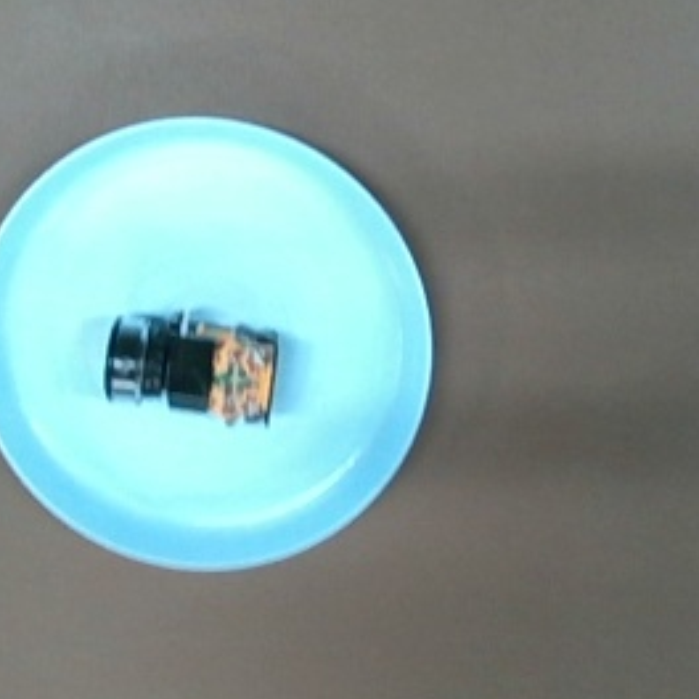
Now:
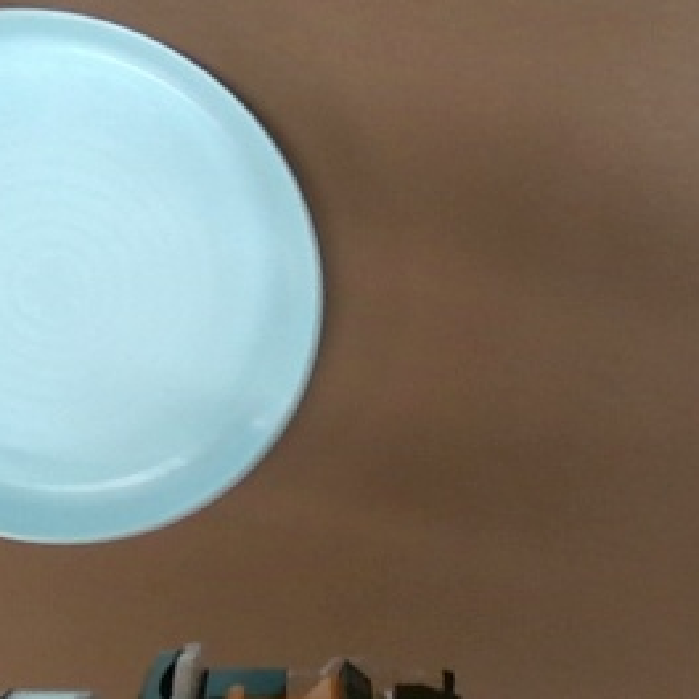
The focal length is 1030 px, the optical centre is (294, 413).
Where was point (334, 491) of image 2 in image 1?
[493, 457]
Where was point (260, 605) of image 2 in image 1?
[458, 579]
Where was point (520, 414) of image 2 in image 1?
[639, 341]
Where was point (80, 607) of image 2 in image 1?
[302, 621]
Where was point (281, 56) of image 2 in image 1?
[334, 101]
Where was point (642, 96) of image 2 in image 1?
[654, 29]
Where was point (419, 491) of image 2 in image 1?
[569, 437]
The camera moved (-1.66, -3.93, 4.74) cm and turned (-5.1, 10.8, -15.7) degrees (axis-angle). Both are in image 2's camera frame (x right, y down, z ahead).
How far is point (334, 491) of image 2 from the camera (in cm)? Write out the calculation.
Match in image 1: (493, 457)
Lens distortion: small
Without the rotation = (493, 457) rotated by (5.1, -10.8, 15.7) degrees = (292, 391)
Parallax in y = 391 - 491 = -100 px
Pixels from centre = 391 - 413 = -22 px
Depth = (focal length * move down - pixels from centre * move ahead) / parallax = (1030 * (-3.93) - (-22) * 4.74) / (-100) = (-4047.9 - (-104.28)) / (-100) = -3943.62 / (-100) = 39.4 cm
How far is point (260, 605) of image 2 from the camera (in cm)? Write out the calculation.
Match in image 1: (458, 579)
Lens distortion: small
Without the rotation = (458, 579) rotated by (5.1, -10.8, 15.7) degrees = (226, 497)
Parallax in y = 497 - 605 = -108 px
Pixels from centre = 497 - 413 = 84 px
Depth = (focal length * move down - pixels from centre * move ahead) / parallax = (1030 * (-3.93) - 84 * 4.74) / (-108) = (-4047.9 - 398.16) / (-108) = -4446.06 / (-108) = 41.2 cm
